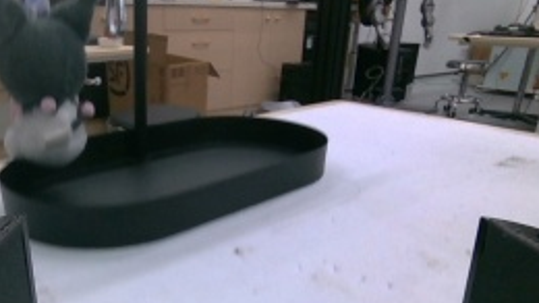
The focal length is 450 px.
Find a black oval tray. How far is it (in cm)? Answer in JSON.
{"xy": [152, 181], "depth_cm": 38.6}
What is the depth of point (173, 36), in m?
2.739
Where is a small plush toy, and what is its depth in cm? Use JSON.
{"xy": [40, 59], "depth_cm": 29.8}
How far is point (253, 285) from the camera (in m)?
0.245
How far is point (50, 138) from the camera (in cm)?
31.3
